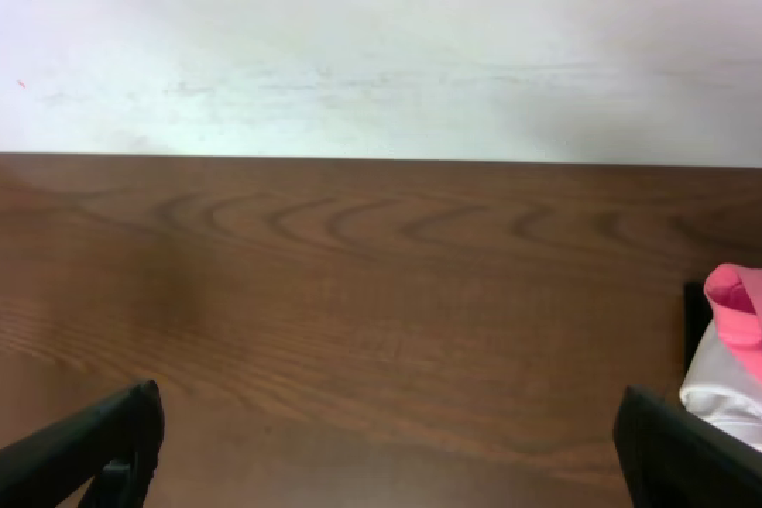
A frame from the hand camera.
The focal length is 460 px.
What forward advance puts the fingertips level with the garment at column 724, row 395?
About 182 millimeters
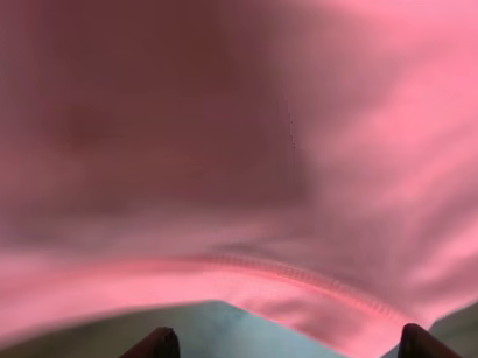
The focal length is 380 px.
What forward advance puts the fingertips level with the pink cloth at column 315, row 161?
About 65 millimeters
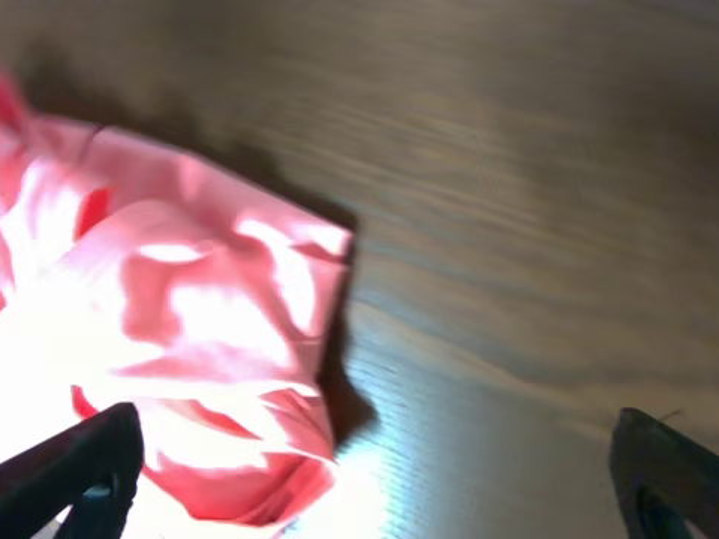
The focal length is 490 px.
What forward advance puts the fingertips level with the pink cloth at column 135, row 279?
About 122 millimeters
